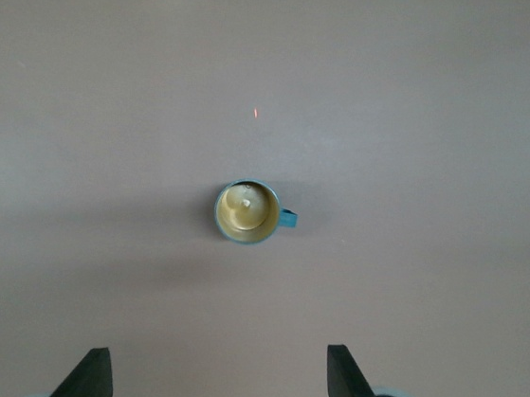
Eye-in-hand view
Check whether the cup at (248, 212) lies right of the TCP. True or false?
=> True
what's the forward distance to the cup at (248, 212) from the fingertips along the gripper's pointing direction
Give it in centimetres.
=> 38.3 cm
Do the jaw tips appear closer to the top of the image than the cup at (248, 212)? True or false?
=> False
